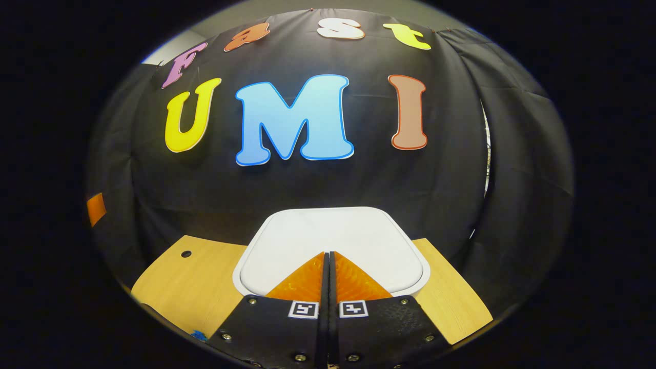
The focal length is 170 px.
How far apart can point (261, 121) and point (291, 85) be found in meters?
0.149

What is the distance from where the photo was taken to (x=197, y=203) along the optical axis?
468 millimetres

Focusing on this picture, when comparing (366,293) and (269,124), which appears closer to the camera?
(366,293)

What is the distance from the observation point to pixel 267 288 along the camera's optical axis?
108 mm

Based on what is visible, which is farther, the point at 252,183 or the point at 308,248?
the point at 252,183

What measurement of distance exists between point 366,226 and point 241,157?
408mm

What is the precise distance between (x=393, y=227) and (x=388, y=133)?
0.347 meters

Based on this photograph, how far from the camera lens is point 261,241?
0.180 metres

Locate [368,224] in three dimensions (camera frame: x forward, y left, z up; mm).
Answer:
(227, -57, -57)

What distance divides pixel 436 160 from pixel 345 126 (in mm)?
348

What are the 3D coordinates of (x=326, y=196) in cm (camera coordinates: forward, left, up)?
(48.5, 0.7, -2.2)

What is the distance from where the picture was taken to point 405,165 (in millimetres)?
477

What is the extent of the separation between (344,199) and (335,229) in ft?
0.914

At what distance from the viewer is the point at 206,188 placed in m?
0.453

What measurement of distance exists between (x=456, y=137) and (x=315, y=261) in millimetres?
629

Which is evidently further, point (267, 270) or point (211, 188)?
point (211, 188)

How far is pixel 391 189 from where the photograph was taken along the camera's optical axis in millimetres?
500

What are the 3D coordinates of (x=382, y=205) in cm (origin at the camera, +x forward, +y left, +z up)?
(51.5, -17.6, -5.9)

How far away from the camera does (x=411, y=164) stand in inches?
18.82

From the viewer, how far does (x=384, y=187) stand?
0.496 m

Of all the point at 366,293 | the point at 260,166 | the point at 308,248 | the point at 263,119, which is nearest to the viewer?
the point at 366,293

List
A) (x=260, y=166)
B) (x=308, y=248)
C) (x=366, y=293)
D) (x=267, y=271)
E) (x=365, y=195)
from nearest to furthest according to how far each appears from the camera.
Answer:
(x=366, y=293) → (x=267, y=271) → (x=308, y=248) → (x=260, y=166) → (x=365, y=195)

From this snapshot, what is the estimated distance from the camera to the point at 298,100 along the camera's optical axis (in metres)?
0.382
